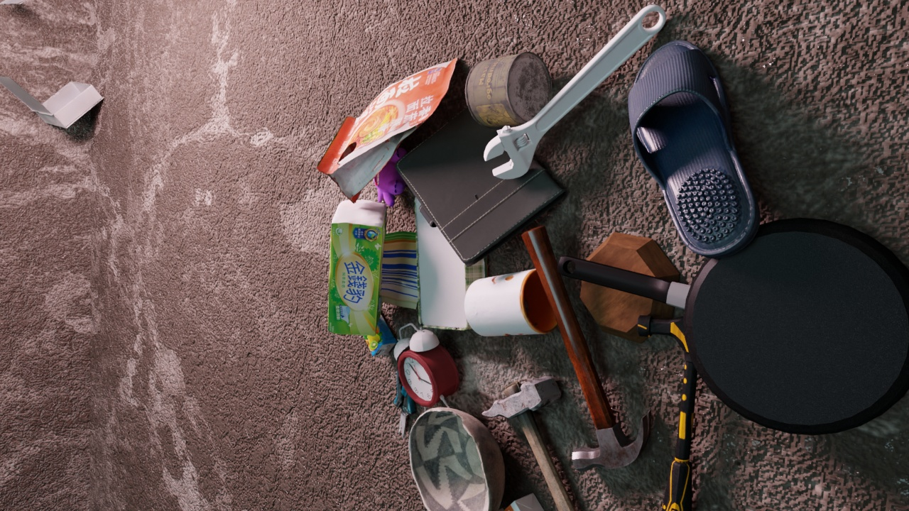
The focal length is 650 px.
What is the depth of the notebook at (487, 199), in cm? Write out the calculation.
Edges: (435, 132), (515, 232)
Actual size ~ 17.4 cm
Size in pixels = sqrt((515 - 435)**2 + (232 - 132)**2) = 128 px
Distance from the camera = focal length * actual size / size in pixels = 650 * 17.4 / 128 = 88.4 cm
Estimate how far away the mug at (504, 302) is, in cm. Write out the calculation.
Edges: (464, 308), (552, 308)
Actual size ~ 11.6 cm
Size in pixels = 552 - 464 = 88 px
Distance from the camera = focal length * actual size / size in pixels = 650 * 11.6 / 88 = 85.7 cm
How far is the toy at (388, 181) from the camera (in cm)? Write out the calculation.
Edges: (402, 148), (388, 206)
Actual size ~ 9.7 cm
Size in pixels = sqrt((402 - 388)**2 + (206 - 148)**2) = 60 px
Distance from the camera = focal length * actual size / size in pixels = 650 * 9.7 / 60 = 105.1 cm
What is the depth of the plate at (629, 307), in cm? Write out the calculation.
Edges: (631, 234), (632, 341)
Actual size ~ 12.6 cm
Size in pixels = sqrt((632 - 631)**2 + (341 - 234)**2) = 107 px
Distance from the camera = focal length * actual size / size in pixels = 650 * 12.6 / 107 = 76.5 cm
